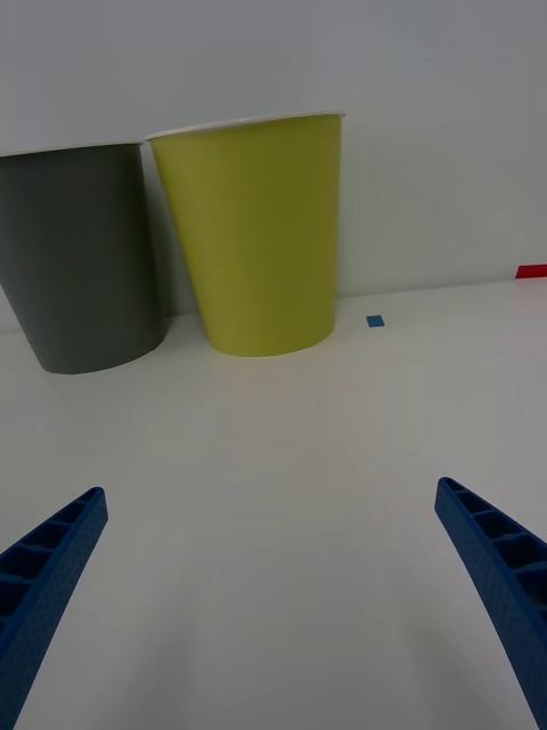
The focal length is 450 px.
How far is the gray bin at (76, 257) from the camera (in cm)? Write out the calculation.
Actual size ~ 22.7 cm
Edges: (61, 150), (89, 370)
Size in the image = sqrt((89 - 61)**2 + (370 - 150)**2) = 222 px
Depth = focal length * actual size / size in the image = 450 * 22.7 / 222 = 46.0 cm
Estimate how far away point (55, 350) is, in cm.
49.5
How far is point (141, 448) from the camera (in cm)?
35.9
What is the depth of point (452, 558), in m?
0.235
